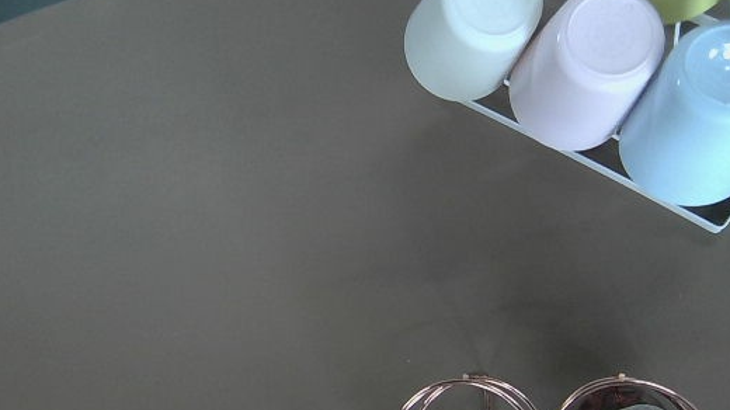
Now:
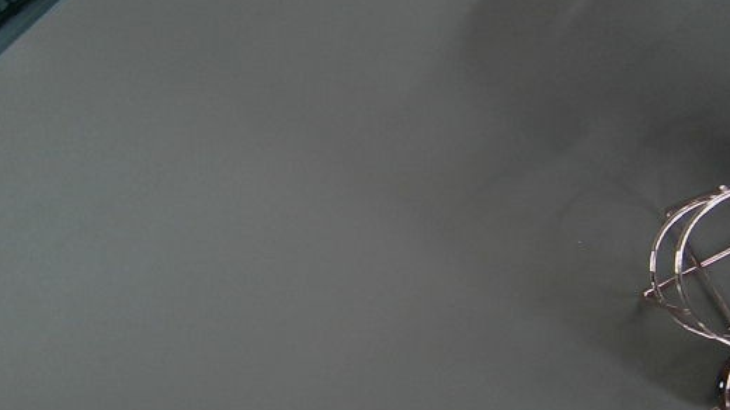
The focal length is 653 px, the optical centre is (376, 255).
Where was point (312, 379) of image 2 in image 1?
[195, 365]
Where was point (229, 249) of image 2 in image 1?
[169, 221]
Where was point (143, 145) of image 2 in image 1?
[132, 104]
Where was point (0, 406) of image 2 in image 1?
out of view
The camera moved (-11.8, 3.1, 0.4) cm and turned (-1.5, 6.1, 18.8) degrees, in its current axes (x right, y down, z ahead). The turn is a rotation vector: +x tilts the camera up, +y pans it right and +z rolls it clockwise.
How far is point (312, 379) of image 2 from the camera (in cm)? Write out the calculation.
In image 1: (195, 365)
Lens distortion: small
With the camera's turn undone = (195, 365) rotated by (1.5, -6.1, -18.8) degrees = (164, 416)
Parallax in x = 164 − 312 = -148 px
Pixels from centre = 164 − 376 = -212 px
Depth = (focal length × move right − pixels from centre × move ahead) ÷ parallax = (653 × (-11.8) − (-212) × 0.4) ÷ (-148) = (-7705.4 − (-84.8)) ÷ (-148) = -7620.6 ÷ (-148) = 51.5 cm
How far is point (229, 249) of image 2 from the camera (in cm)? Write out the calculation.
In image 1: (169, 221)
Lens distortion: small
With the camera's turn undone = (169, 221) rotated by (1.5, -6.1, -18.8) degrees = (88, 285)
Parallax in x = 88 − 229 = -141 px
Pixels from centre = 88 − 376 = -288 px
Depth = (focal length × move right − pixels from centre × move ahead) ÷ parallax = (653 × (-11.8) − (-288) × 0.4) ÷ (-141) = (-7705.4 − (-115.2)) ÷ (-141) = -7590.2 ÷ (-141) = 53.8 cm
